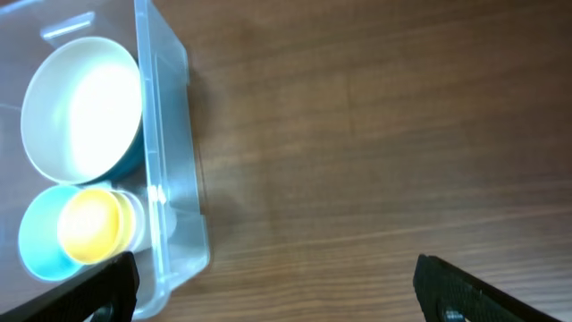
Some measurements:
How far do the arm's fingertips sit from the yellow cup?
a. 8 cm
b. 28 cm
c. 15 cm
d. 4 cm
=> b. 28 cm
